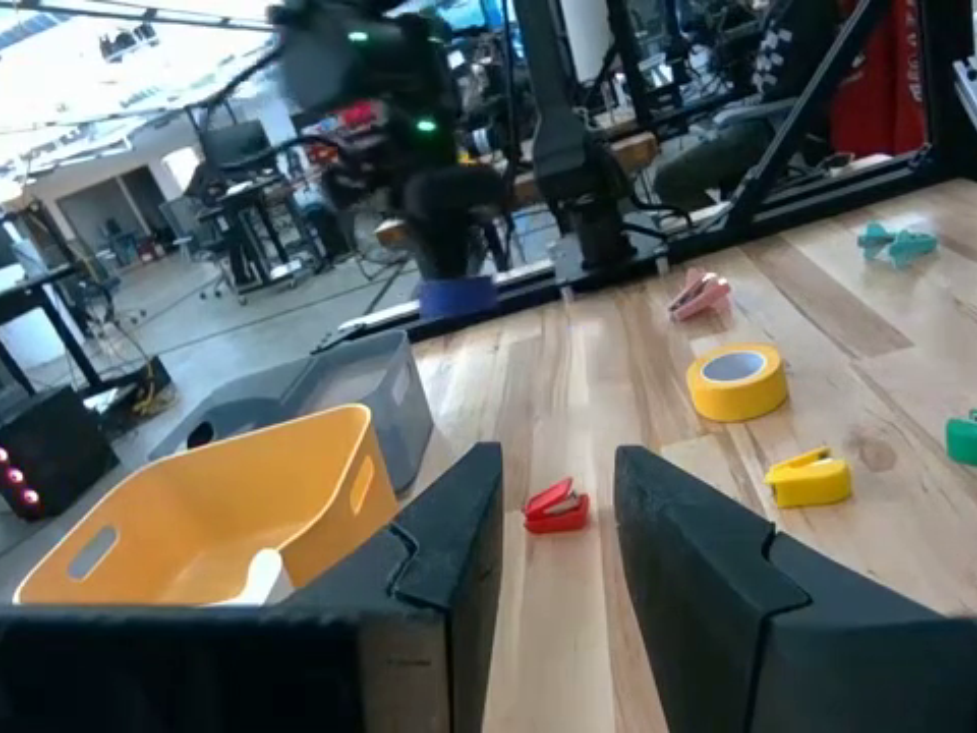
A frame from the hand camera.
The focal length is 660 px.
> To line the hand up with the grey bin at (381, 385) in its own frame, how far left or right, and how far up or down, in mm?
104 mm left / 122 mm down
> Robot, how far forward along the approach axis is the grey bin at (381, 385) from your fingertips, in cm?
36.3 cm
